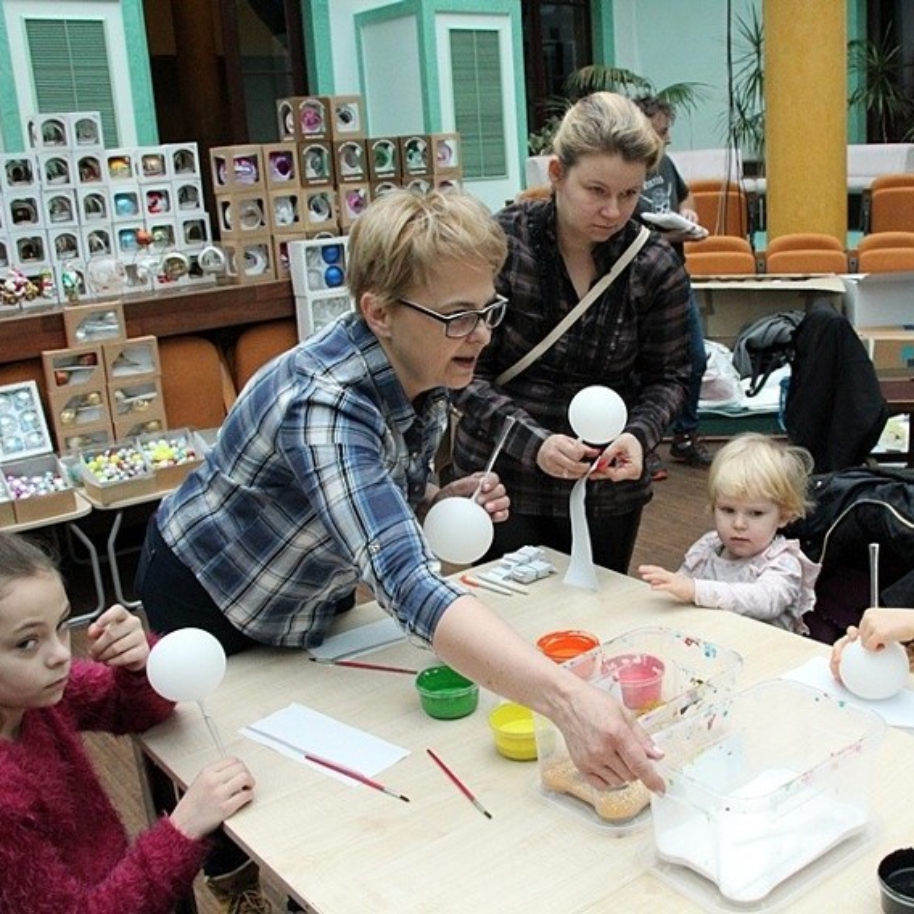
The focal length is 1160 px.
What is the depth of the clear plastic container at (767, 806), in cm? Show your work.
Endpoints: (872, 713), (709, 887)
True size ≈ 27.4 cm
Apparent size = √((872 − 709)² + (887 − 713)²) = 238 px
Distance = focal length × true size ÷ apparent size = 1160 × 27.4 ÷ 238 = 133.5 cm
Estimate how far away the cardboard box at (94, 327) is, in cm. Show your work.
Endpoints: (64, 328), (125, 321)
True size ≈ 23.1 cm
Apparent size = √((125 − 64)² + (328 − 321)²) = 61 px
Distance = focal length × true size ÷ apparent size = 1160 × 23.1 ÷ 61 = 439.3 cm
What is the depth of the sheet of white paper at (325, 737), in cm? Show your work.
Endpoints: (242, 730), (409, 754)
True size ≈ 24.0 cm
Apparent size = √((409 − 242)² + (754 − 730)²) = 169 px
Distance = focal length × true size ÷ apparent size = 1160 × 24.0 ÷ 169 = 164.7 cm
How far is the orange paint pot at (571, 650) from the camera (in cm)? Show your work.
Endpoints: (536, 644), (599, 644)
True size ≈ 10.2 cm
Apparent size = 599 − 536 = 63 px
Distance = focal length × true size ÷ apparent size = 1160 × 10.2 ÷ 63 = 187.8 cm
